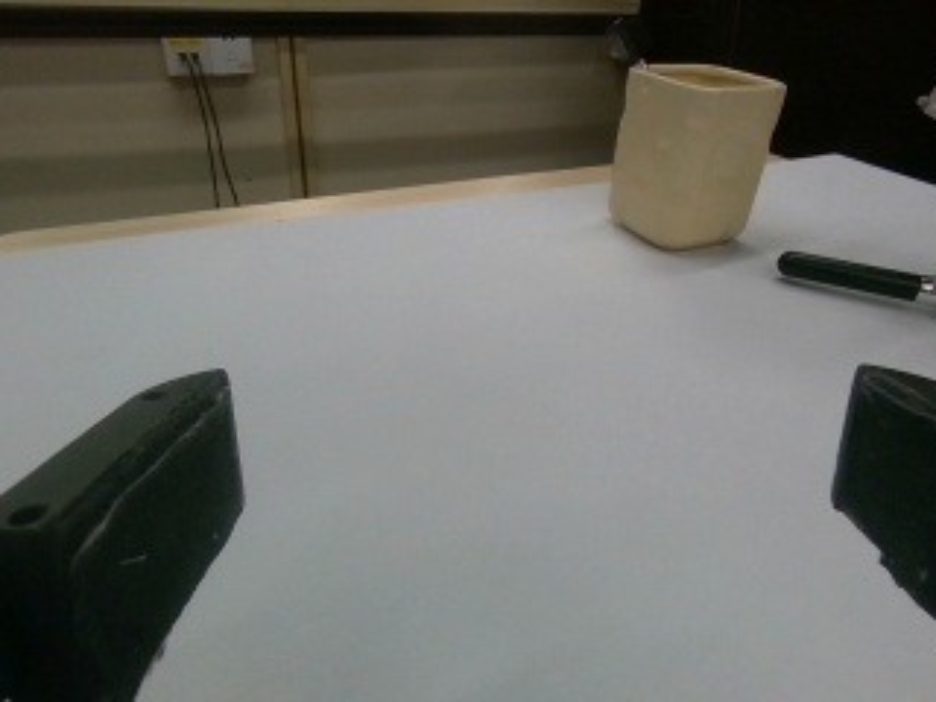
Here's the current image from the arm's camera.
the cup span across = 9.9 cm
the cup distance from viewpoint = 39.8 cm
